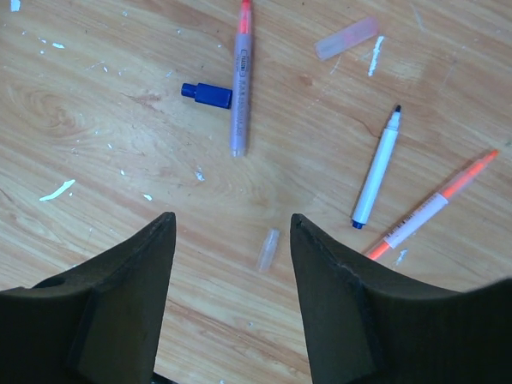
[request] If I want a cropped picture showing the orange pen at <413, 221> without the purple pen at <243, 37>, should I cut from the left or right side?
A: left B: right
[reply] A
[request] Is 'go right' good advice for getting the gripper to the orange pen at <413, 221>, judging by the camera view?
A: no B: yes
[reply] B
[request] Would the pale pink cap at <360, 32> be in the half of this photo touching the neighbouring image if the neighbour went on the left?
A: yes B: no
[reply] B
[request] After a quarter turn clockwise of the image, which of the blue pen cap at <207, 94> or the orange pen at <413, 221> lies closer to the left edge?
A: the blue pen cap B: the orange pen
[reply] B
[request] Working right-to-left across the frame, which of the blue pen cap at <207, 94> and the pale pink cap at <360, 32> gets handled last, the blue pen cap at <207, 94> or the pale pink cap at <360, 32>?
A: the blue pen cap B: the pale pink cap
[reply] A
